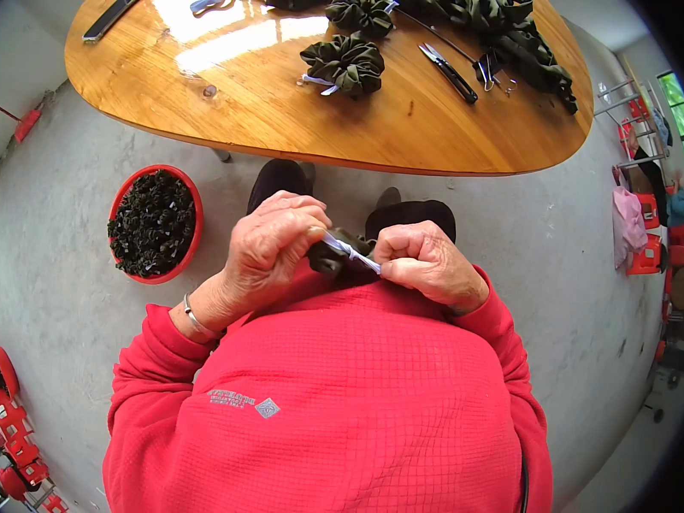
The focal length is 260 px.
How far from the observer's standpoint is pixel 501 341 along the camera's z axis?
24.2cm

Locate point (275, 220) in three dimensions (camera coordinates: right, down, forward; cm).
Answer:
(-5.0, -2.7, 19.5)

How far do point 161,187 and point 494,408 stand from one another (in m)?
1.015

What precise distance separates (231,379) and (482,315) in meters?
0.227

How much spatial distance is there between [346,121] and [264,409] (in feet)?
0.854

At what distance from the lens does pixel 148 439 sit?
10.7cm

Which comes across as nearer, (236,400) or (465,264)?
(236,400)

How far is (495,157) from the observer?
0.864ft

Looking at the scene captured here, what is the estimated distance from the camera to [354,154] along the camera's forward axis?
9.58 inches

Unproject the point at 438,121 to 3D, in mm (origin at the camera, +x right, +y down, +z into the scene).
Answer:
(112, -150, 253)

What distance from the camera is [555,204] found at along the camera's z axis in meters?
1.073

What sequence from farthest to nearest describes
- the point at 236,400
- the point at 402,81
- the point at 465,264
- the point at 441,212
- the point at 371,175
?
the point at 371,175 → the point at 441,212 → the point at 402,81 → the point at 465,264 → the point at 236,400

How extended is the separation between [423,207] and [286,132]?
0.434 metres

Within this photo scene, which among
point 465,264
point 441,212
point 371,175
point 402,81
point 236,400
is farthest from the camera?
point 371,175

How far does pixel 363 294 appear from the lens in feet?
0.793

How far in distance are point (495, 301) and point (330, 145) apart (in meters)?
0.227

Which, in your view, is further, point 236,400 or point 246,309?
point 246,309

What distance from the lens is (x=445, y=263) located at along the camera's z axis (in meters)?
0.208

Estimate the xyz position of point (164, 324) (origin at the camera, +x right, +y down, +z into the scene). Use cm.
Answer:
(-17.8, 7.1, 21.6)

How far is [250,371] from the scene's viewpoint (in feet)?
0.534

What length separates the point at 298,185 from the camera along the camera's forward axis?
0.614m

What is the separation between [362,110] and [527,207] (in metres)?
1.222

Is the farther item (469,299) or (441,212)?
(441,212)
